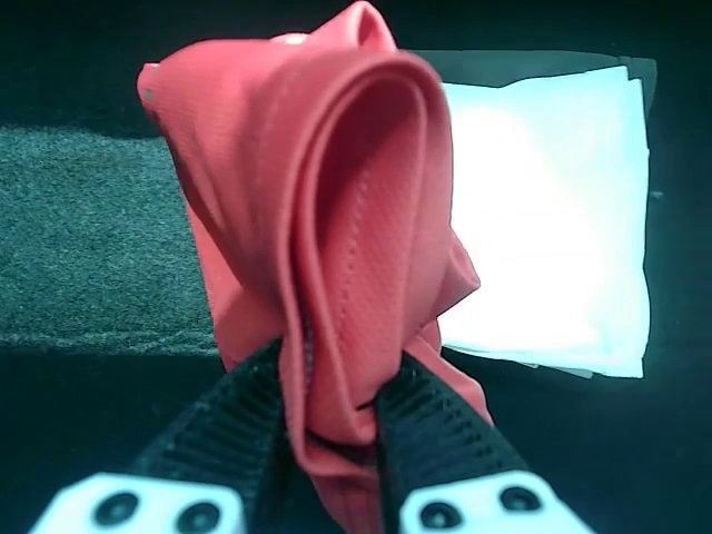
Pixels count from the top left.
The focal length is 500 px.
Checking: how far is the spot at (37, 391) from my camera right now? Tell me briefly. Depth: 0.252 meters.
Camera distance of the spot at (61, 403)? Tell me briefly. Depth: 0.253 meters.
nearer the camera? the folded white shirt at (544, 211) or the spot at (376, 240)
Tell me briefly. The spot at (376, 240), it seems.
